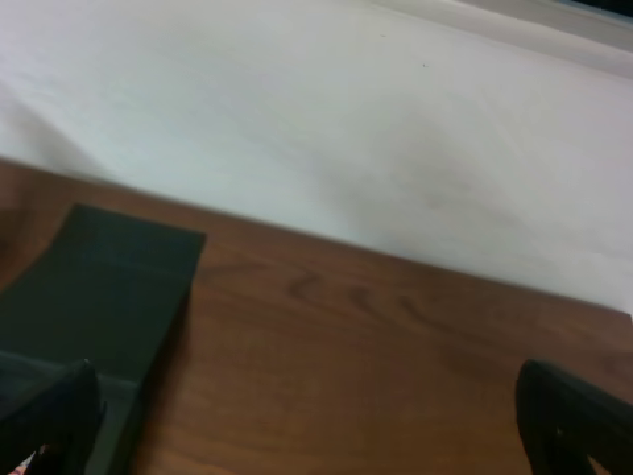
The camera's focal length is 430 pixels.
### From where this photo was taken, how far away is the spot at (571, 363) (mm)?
Approx. 649 mm

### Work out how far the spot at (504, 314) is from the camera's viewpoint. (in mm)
Approx. 670 mm

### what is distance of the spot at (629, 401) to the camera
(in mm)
Approx. 636 mm

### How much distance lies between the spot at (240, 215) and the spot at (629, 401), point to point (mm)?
Approx. 639 mm

